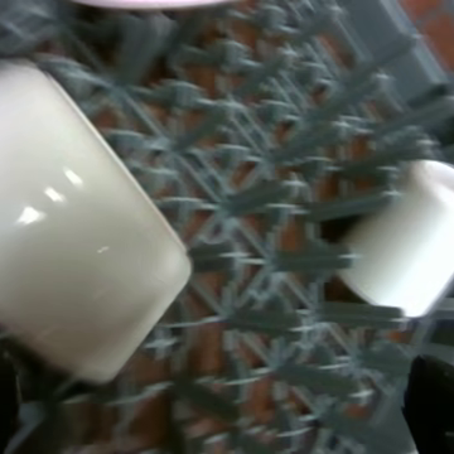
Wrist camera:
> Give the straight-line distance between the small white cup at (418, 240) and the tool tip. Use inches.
7.4in.
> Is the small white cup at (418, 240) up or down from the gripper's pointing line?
Down.
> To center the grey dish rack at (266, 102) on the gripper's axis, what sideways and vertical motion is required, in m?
0.039m right, 0.028m up.
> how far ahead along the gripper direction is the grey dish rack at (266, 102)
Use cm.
23.9cm.
